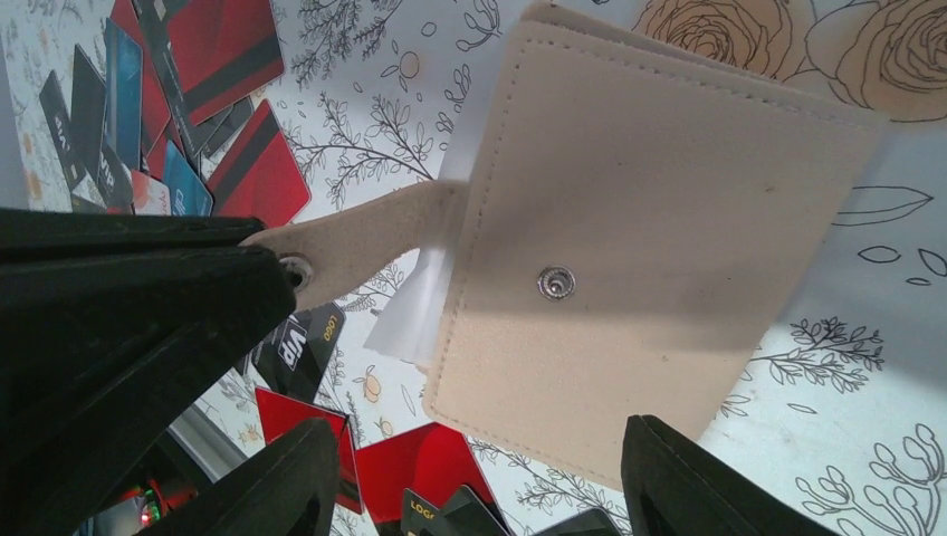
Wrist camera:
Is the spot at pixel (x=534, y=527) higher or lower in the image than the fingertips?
lower

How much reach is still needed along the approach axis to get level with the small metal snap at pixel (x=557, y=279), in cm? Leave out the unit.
3.0

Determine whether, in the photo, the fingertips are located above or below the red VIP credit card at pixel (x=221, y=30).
below

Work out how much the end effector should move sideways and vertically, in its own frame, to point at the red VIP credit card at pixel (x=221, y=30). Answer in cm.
left by 12.8, then up by 7.9

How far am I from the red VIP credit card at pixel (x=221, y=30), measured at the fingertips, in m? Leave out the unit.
0.234

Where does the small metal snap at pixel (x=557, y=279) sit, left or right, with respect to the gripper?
right

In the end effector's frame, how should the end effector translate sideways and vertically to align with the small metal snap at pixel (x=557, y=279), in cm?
right by 1.7, then up by 2.2

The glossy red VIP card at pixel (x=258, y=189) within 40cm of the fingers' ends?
yes

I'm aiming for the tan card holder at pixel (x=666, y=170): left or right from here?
right

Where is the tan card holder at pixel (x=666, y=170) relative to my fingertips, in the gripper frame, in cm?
right by 3.7, then up by 4.8, then forward by 2.8

